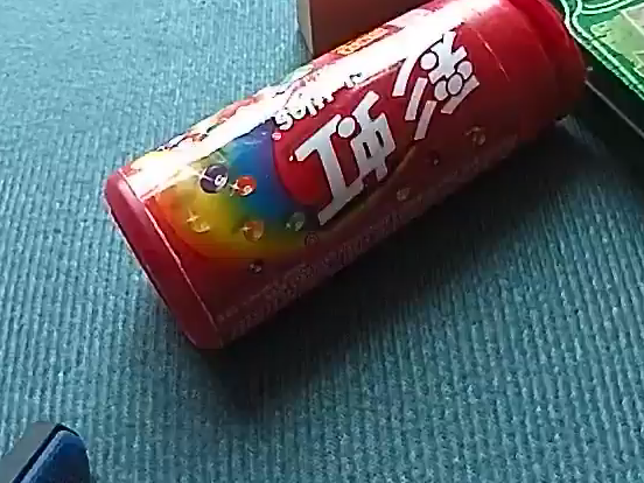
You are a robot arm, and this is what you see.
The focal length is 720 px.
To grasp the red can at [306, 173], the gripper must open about 33 mm.
